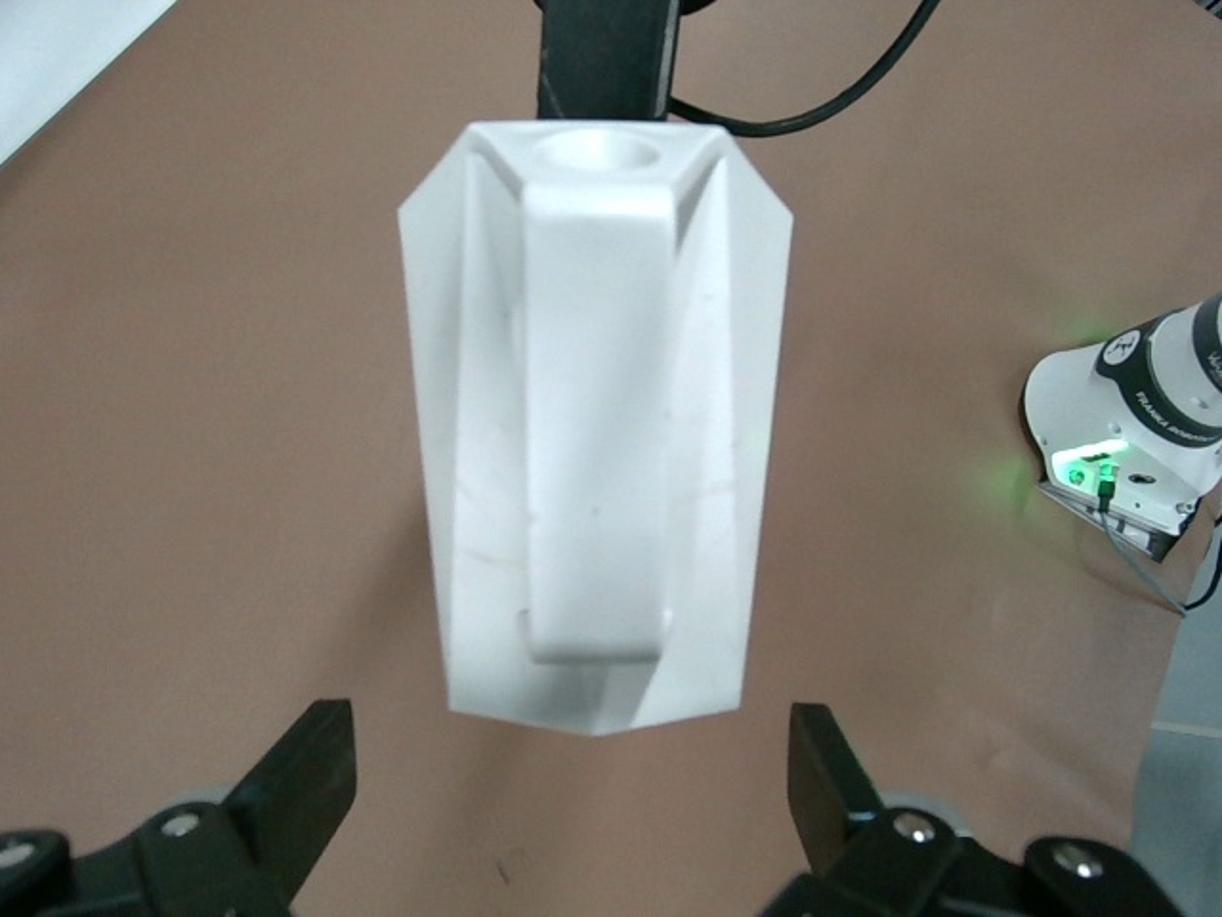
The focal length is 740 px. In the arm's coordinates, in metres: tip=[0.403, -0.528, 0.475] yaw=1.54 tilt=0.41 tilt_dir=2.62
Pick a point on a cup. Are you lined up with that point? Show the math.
Cup: pixel (596, 421)
Where the gripper would land: (495, 693)
Offset right in the image ≈ 0.000 m
Offset up in the image ≈ 0.063 m
Image right, in the arm's axes = (cos(yaw), sin(yaw)) = (cos(1.54), sin(1.54)) = (0.031, 1.000)
Image up, in the arm's axes = (-sin(yaw), cos(yaw)) = (-1.000, 0.031)
Move = offset right × image right + offset up × image up = 0.000 × (0.031, 1.000) + 0.063 × (-1.000, 0.031) = (-0.063, 0.002) m
Target = tip + move = (0.403, -0.528) + (-0.063, 0.002) = (0.340, -0.526) m
Distance to move = √((-0.063)² + 0.002²) = 0.063 m
Lined up (within 0.02 m)? 0.063 ≥ 0.02, so no
